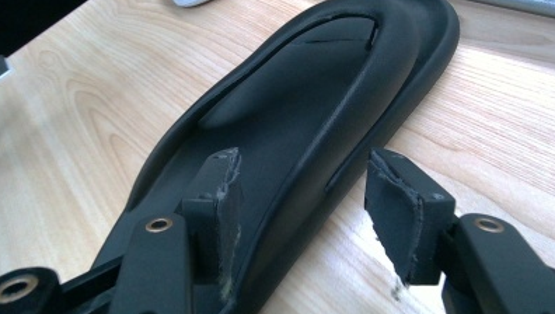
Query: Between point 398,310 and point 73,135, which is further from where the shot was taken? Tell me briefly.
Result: Point 73,135 is the more distant one.
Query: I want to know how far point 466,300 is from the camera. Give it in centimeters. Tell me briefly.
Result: 6.4 cm, roughly.
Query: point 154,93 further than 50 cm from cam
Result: No
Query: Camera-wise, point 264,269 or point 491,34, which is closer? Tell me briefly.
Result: Point 264,269 sits closer.
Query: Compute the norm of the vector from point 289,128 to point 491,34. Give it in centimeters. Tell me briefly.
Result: Roughly 14.3 cm in a straight line.
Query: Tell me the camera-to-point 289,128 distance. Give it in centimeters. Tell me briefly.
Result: That's 18.5 cm.
